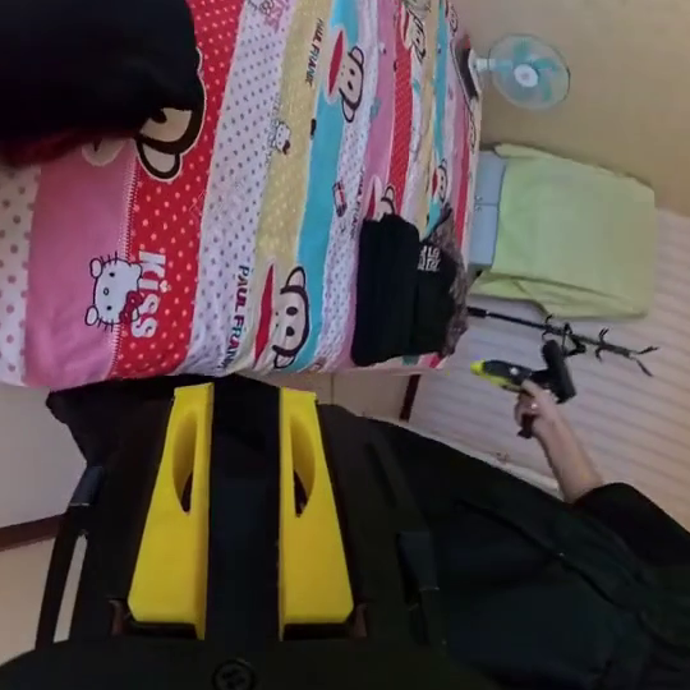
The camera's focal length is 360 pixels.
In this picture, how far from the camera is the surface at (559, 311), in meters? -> 2.403
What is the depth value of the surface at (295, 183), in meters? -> 0.618
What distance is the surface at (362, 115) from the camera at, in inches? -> 30.4
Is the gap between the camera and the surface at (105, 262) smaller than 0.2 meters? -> No
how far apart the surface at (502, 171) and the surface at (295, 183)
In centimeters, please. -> 228.3
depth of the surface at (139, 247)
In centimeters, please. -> 38.5
